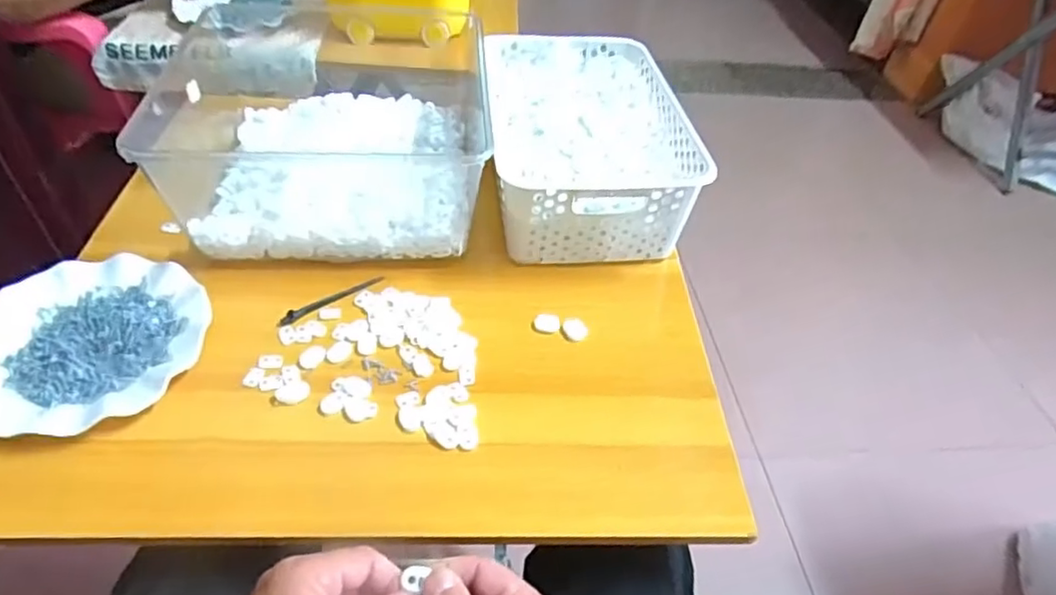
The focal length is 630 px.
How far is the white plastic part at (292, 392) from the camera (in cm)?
51.3
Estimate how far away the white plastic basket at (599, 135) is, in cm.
70.7
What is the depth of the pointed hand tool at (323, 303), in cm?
59.4
